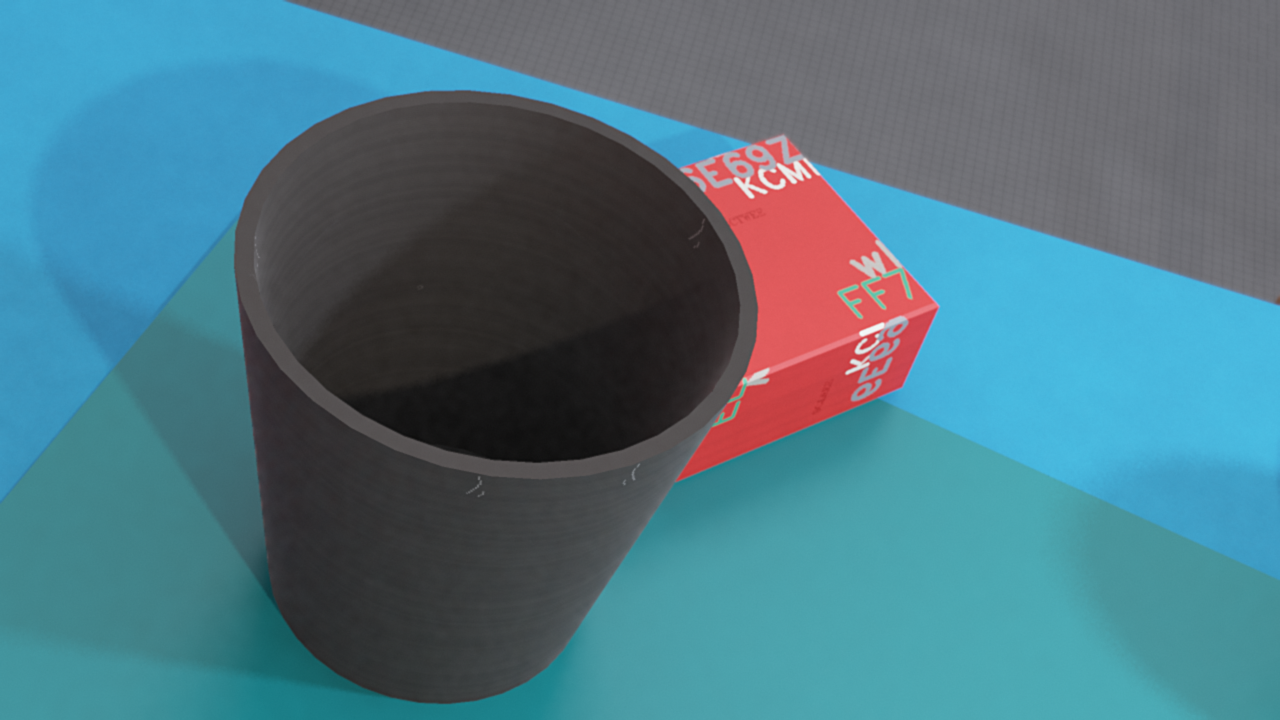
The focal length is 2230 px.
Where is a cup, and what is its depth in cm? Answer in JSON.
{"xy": [481, 347], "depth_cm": 40.6}
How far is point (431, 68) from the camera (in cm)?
49.8
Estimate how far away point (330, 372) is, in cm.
39.5
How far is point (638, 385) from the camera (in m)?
0.39
